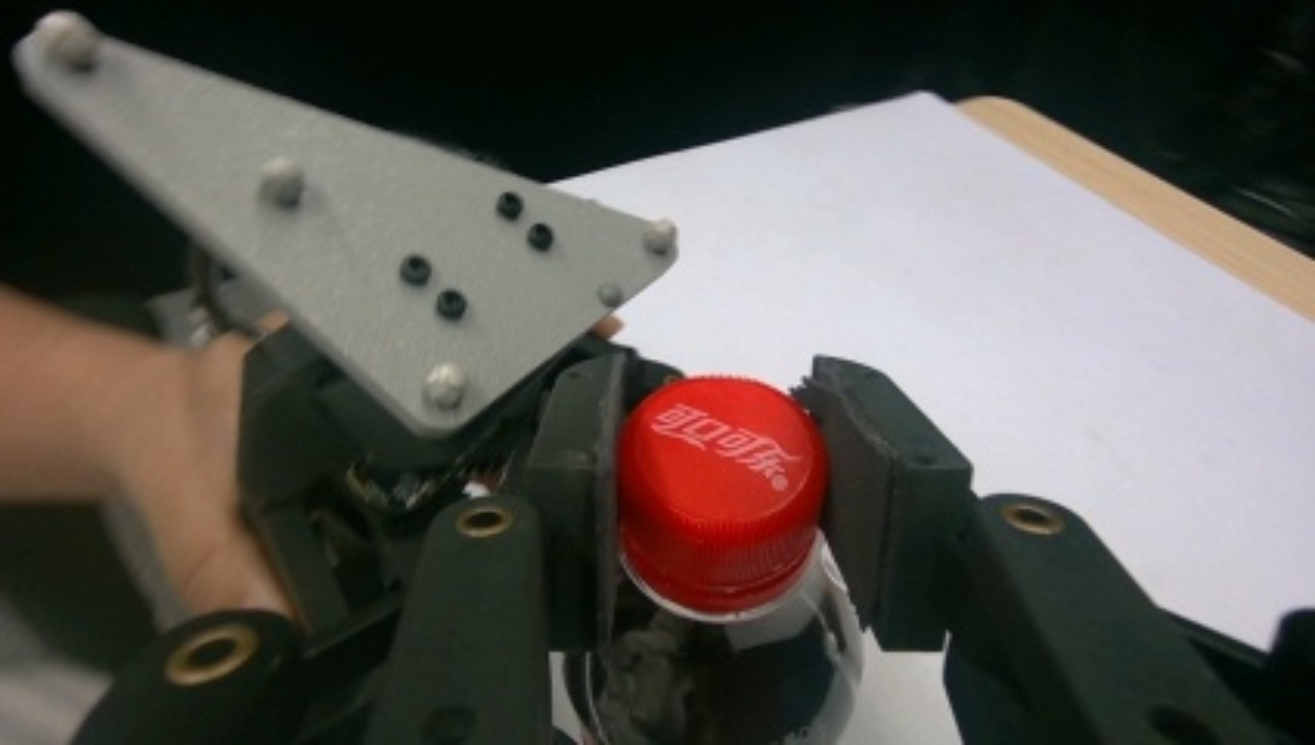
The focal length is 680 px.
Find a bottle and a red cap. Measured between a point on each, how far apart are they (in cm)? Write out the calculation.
Bottle: pixel (727, 665), depth ≈ 10.4 cm
Red cap: pixel (724, 454), depth ≈ 9.1 cm
Gap across the image ≈ 3.4 cm
Depth gap = 10.4 − 9.1 = 1.3 cm
Total distance = √(gap across the image² + depth gap²) = √(3.4² + 1.3²) = 3.6 cm
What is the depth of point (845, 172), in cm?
49.8
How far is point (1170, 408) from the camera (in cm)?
34.2
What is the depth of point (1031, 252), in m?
0.430
